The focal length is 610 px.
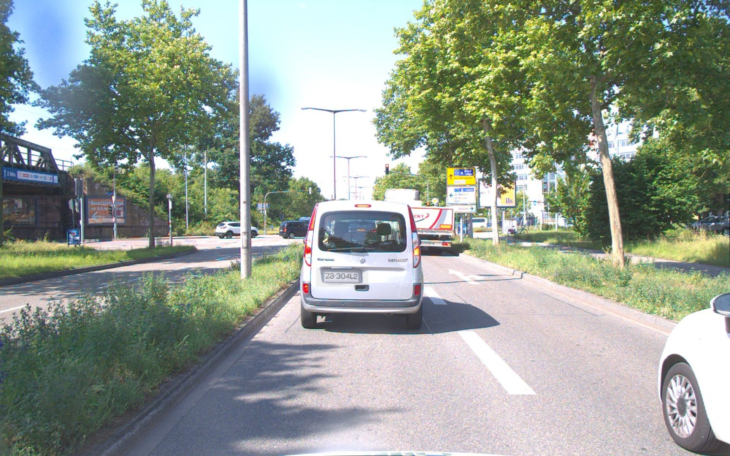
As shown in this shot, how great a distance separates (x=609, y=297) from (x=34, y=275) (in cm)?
1576

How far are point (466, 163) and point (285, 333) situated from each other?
140 feet

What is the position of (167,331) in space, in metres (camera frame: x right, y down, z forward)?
(-2.06, 1.03, 6.20)

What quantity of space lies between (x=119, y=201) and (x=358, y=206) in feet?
204

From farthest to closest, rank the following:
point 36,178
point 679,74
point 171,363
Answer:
point 36,178 > point 679,74 > point 171,363

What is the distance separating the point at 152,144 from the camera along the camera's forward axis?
33307 mm

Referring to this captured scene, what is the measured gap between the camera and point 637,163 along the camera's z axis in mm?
31143

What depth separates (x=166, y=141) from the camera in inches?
1449

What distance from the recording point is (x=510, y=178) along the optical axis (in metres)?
44.1

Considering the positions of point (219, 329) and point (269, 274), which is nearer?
point (219, 329)

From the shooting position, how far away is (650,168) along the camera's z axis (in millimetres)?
31656

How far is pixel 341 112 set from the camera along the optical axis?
5023cm

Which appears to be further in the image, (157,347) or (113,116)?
(113,116)

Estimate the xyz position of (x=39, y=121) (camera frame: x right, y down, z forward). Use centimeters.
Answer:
(-1705, -507, 3161)

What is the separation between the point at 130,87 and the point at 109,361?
88.2ft

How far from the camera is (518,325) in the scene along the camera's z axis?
9423 mm

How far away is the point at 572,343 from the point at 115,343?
5.76m

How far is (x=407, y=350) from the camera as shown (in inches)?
294

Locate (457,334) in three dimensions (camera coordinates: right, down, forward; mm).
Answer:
(1202, 1469, 8541)

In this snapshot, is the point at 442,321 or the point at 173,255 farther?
the point at 173,255

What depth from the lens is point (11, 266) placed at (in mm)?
19680

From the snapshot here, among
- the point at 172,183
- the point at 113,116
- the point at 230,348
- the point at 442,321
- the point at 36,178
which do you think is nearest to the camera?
the point at 230,348

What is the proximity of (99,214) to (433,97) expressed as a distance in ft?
148
